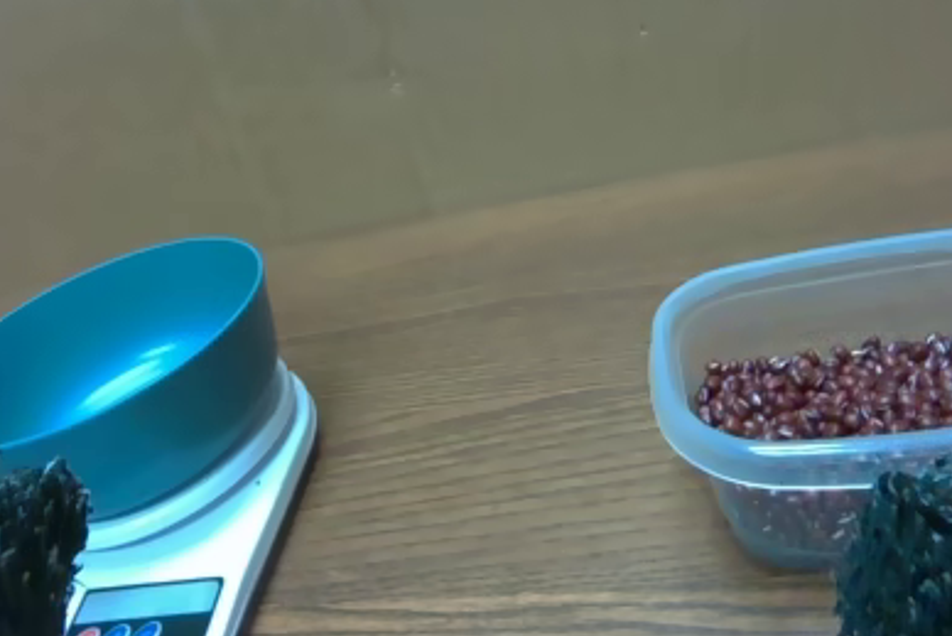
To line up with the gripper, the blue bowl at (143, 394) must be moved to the right in this image.
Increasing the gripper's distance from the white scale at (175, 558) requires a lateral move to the right.
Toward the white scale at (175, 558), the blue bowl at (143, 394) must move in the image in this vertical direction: down.
